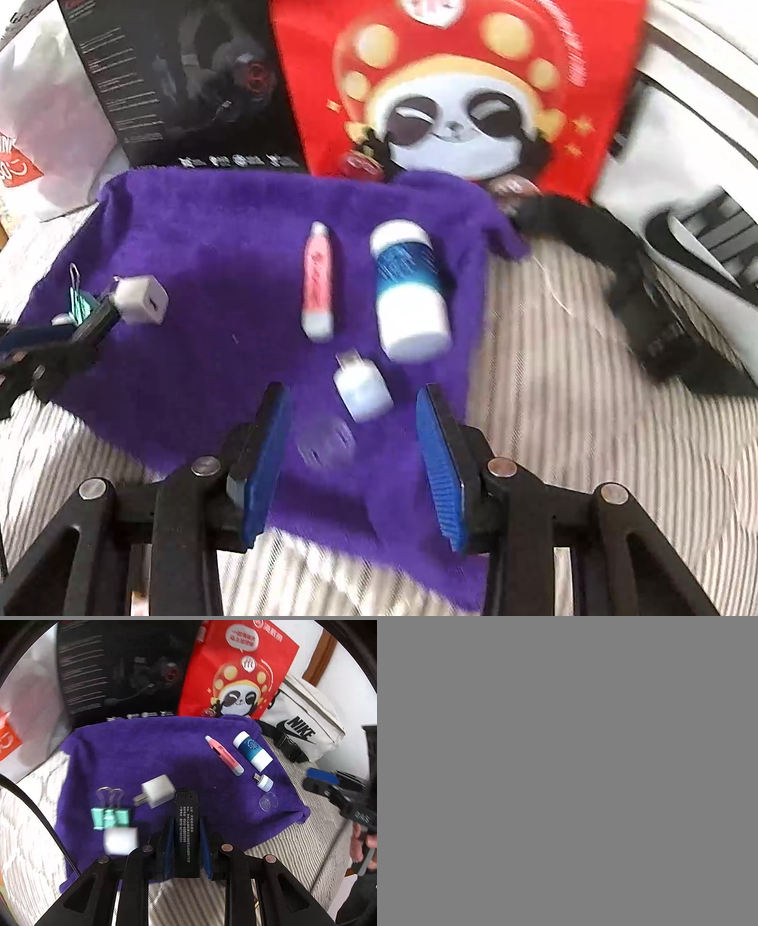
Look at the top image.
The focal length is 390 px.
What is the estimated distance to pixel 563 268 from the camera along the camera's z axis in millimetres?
251

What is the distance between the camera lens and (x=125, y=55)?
220 millimetres

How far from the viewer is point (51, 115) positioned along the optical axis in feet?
0.754

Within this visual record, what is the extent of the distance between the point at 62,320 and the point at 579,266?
368 millimetres

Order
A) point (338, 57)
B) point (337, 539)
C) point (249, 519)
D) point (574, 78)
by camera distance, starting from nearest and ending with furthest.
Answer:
point (249, 519) < point (337, 539) < point (574, 78) < point (338, 57)

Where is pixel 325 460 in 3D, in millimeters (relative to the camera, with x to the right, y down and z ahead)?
(-27, 79, 187)

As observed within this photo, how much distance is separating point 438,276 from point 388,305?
3.6cm

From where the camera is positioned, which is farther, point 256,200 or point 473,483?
point 256,200

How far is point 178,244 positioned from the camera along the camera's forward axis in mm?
281

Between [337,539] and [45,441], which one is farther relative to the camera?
[45,441]

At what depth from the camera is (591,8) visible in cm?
14.4

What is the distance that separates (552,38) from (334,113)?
15.5 centimetres

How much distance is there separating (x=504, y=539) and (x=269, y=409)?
69 mm

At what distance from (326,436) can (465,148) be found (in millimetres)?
202

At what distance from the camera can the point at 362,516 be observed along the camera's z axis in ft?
0.554

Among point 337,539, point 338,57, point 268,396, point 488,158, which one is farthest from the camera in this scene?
point 488,158

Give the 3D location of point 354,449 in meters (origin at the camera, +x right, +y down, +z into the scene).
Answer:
(-0.012, 0.073, 0.189)

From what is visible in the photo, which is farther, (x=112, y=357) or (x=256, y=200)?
(x=256, y=200)

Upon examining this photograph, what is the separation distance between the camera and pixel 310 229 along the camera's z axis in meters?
0.271

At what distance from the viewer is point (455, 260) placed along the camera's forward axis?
0.233 meters

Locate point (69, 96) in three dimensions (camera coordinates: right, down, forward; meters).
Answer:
(-0.294, -0.202, 0.236)

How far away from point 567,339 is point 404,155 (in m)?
0.166

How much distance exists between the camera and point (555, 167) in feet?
0.800
